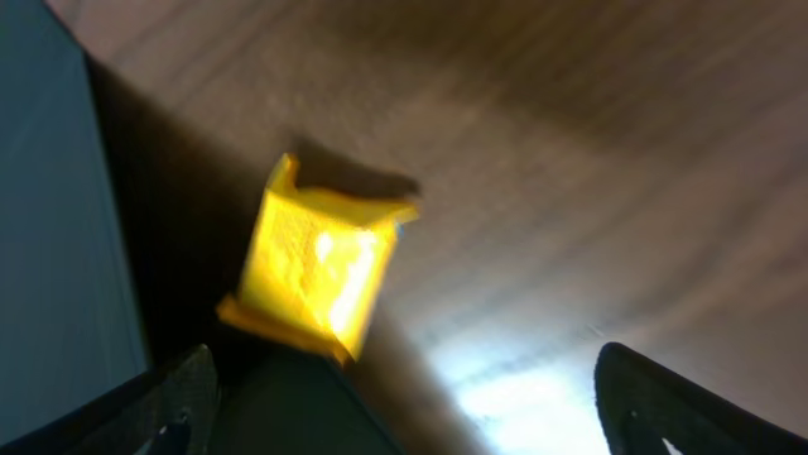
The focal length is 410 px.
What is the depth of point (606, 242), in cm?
15.3
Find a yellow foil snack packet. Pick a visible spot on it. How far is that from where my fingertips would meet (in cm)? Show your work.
Where the fingertips would meet: pixel (399, 376), depth ≈ 9.5 cm
Yellow foil snack packet: pixel (326, 233), depth ≈ 14.9 cm
Ahead = object depth − fingertip depth = 14.9 − 9.5 = 5.4 cm
Right of the fingertips ≈ -2.7 cm
Down from the fingertips ≈ -3.2 cm
Total distance = √(ahead² + right² + down²) = √(5.4² + (-2.7)² + (-3.2)²) = 6.8 cm
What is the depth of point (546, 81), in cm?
14.6
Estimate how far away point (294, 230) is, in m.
0.152
